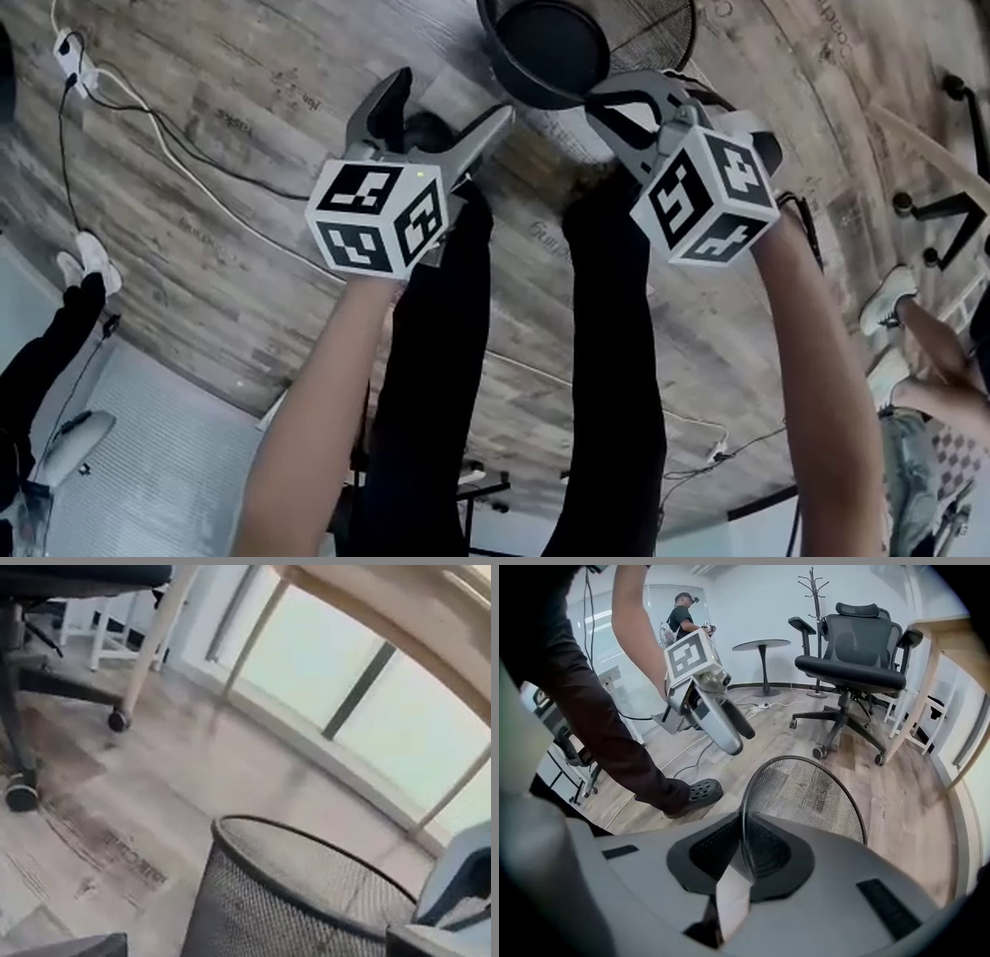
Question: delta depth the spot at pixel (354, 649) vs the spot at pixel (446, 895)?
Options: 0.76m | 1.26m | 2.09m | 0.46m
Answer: 1.26m

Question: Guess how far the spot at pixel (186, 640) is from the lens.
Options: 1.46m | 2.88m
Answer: 1.46m

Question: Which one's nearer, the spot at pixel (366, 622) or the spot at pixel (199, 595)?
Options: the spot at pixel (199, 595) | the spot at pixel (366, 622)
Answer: the spot at pixel (366, 622)

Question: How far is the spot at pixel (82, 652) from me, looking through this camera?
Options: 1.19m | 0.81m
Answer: 1.19m

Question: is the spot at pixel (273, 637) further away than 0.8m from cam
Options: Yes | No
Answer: Yes

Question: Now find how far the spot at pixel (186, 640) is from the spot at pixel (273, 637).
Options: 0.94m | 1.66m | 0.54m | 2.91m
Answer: 0.54m

